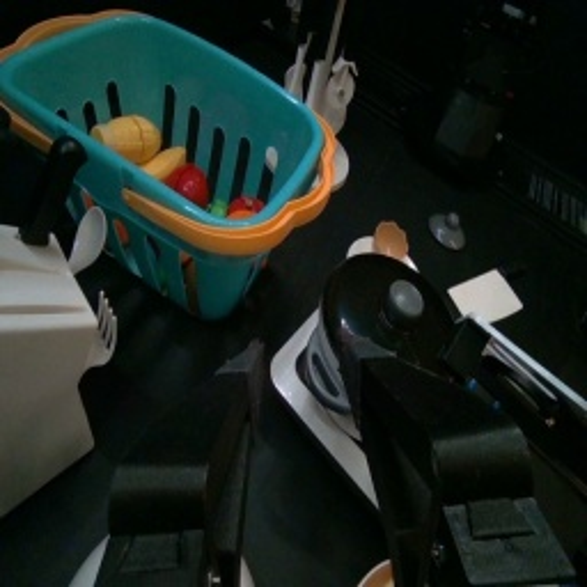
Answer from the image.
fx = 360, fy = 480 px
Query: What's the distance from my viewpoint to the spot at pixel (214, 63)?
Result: 342 mm
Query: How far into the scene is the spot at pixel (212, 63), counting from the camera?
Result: 342 mm
